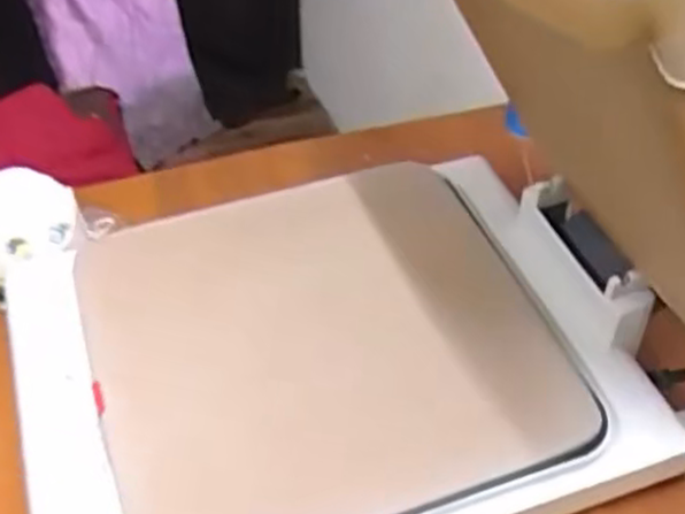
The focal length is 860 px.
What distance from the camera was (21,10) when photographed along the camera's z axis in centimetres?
215.1

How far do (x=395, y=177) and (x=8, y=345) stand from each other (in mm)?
441

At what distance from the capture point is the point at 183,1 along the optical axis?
7.943ft

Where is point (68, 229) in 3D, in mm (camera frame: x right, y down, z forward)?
(-314, -31, 998)

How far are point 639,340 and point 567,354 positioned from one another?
96 millimetres

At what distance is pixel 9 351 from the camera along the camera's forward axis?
0.874m

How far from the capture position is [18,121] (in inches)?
61.08

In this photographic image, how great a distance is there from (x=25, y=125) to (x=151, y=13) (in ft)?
2.877

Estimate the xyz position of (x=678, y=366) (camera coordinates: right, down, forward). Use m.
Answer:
(0.330, 0.107, 0.829)

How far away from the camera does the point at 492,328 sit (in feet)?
2.610

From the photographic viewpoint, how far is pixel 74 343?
821 mm

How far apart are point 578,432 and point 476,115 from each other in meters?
0.593

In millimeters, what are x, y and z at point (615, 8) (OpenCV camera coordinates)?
(126, -114, 393)

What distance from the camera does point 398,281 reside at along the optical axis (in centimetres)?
83.1

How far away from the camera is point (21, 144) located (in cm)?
155.0

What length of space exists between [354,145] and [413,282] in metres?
0.391

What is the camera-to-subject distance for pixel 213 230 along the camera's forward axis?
0.894 m
